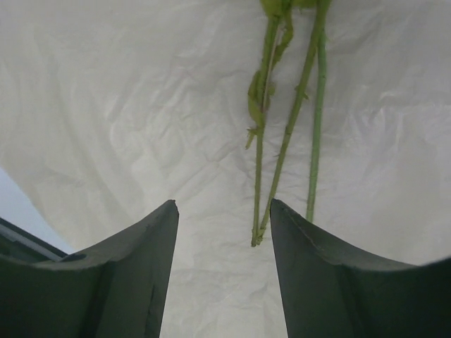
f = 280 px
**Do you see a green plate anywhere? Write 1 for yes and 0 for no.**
0

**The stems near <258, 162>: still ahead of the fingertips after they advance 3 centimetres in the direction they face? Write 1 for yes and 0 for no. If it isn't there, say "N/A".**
1

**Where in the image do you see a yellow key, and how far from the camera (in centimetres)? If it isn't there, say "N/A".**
N/A

